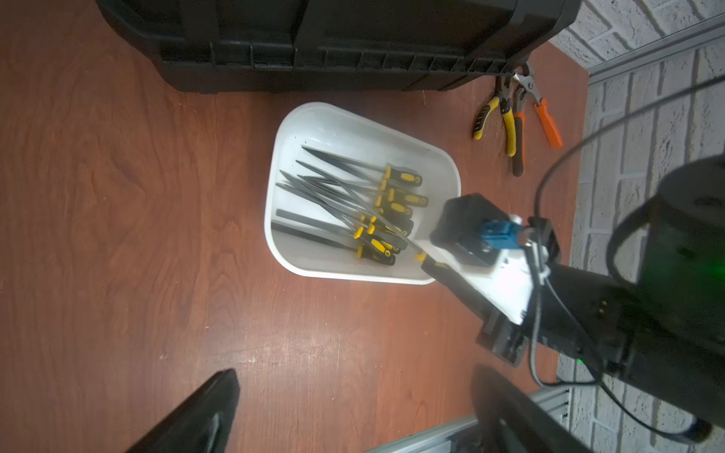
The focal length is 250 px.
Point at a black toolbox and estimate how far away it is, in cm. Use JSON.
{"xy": [215, 46], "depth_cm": 17.1}
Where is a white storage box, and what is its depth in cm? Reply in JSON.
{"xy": [318, 125], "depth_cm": 29.2}
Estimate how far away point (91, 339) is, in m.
0.237
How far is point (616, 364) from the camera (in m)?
0.152
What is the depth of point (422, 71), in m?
0.263
